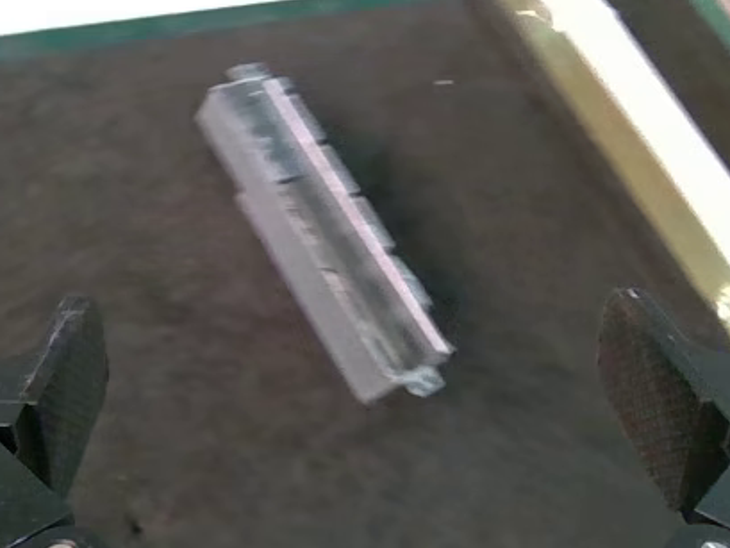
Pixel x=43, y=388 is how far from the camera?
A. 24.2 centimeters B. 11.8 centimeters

B

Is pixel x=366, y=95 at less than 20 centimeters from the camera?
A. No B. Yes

A

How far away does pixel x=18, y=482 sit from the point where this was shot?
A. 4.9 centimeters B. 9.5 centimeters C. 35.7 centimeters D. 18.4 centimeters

B

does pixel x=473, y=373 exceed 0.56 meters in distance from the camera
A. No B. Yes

A

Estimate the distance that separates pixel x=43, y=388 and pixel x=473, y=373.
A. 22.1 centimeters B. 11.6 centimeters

A

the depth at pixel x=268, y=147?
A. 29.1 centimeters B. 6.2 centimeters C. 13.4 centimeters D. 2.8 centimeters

A

